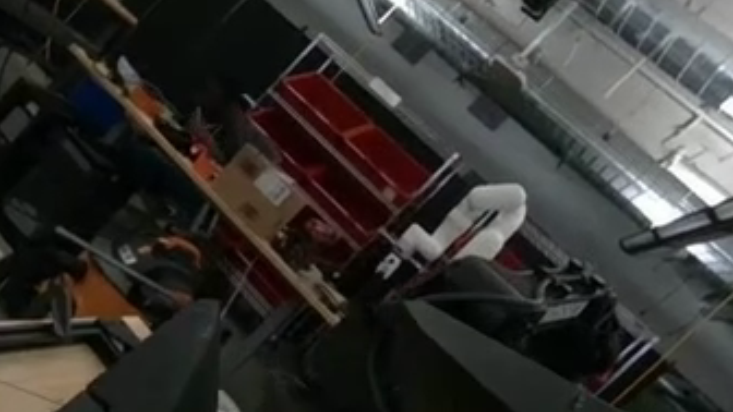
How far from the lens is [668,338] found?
4942mm

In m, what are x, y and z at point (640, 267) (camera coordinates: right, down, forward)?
(1.762, 0.404, 4.994)

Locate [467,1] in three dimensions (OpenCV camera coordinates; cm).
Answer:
(61.1, -128.7, 461.2)

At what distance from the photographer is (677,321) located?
496.8 centimetres

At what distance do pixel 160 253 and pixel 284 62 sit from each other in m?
2.19

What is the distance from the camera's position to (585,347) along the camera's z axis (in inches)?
26.76

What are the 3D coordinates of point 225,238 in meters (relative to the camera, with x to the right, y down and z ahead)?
(-0.655, 0.151, 3.208)

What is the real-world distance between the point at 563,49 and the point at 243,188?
8.152 feet

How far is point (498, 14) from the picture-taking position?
14.920 feet

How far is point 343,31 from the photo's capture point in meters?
4.92

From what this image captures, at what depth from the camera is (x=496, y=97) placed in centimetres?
497.9

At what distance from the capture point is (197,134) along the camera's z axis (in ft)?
10.62

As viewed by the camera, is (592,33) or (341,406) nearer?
(341,406)

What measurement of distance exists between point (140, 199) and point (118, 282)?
1.09 meters

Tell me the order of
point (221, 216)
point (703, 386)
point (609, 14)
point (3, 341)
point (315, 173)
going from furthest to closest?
point (703, 386) > point (315, 173) > point (609, 14) > point (221, 216) > point (3, 341)

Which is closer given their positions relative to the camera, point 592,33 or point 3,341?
point 3,341

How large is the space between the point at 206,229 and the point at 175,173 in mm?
305

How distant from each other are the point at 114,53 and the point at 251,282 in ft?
4.46

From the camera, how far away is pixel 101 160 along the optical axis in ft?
9.47

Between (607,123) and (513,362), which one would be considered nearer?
(513,362)

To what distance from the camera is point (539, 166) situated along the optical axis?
497.5 cm

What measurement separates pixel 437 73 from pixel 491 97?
1.311ft

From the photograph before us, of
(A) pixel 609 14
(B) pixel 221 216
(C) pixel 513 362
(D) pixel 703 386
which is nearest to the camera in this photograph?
(C) pixel 513 362
